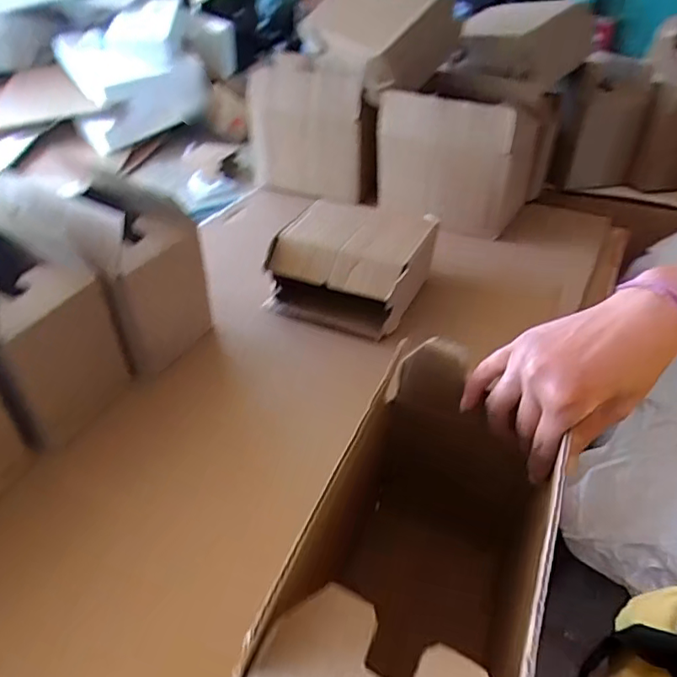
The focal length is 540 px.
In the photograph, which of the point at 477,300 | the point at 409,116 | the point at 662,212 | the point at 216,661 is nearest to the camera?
the point at 216,661

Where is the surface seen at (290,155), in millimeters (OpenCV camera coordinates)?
(-100, -385, 1144)

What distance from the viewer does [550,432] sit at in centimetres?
32.7

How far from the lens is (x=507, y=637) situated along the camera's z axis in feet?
1.513

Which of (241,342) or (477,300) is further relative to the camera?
(477,300)

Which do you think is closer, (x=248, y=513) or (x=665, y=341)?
(x=665, y=341)

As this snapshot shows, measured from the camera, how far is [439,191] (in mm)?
1001

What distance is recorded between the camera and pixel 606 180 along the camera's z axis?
3.553 ft

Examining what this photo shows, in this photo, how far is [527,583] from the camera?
1.534 feet

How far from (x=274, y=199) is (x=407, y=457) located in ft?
2.277

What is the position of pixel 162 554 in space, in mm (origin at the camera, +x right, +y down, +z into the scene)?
(-220, 269, 676)

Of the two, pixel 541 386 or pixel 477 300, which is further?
pixel 477 300

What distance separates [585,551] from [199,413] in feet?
2.149

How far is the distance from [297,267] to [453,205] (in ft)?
1.404

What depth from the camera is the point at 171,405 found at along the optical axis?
2.300 ft

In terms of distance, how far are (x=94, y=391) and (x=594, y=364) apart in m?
0.542

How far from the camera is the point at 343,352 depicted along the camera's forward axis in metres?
0.754

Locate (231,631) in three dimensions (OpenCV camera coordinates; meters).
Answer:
(-0.133, 0.363, 0.672)

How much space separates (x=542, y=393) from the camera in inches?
12.64

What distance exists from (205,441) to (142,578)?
0.177m

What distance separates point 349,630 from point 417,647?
0.241m

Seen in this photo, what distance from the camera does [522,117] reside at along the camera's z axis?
842mm

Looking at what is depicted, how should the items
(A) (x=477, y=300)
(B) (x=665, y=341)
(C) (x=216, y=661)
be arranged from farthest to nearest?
(A) (x=477, y=300), (C) (x=216, y=661), (B) (x=665, y=341)
